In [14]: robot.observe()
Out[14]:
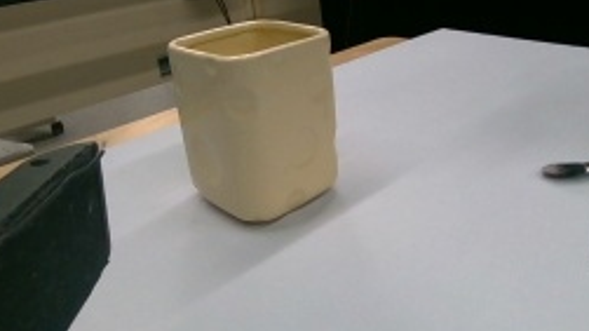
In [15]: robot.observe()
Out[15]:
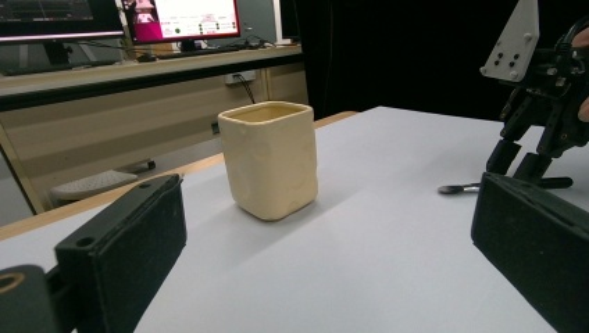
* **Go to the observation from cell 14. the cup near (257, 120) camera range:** 28.4 cm
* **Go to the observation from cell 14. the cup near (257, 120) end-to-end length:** 13.7 cm
